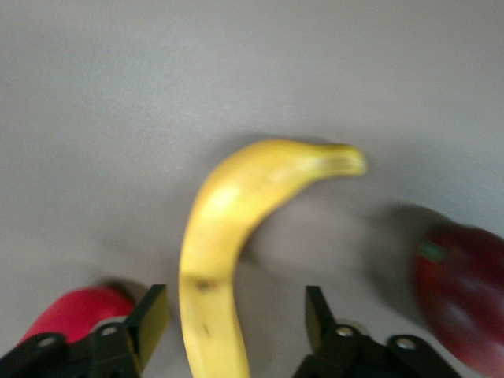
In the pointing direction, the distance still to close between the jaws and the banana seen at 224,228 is 0.9 cm.
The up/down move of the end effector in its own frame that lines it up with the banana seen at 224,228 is 4.1 cm up.
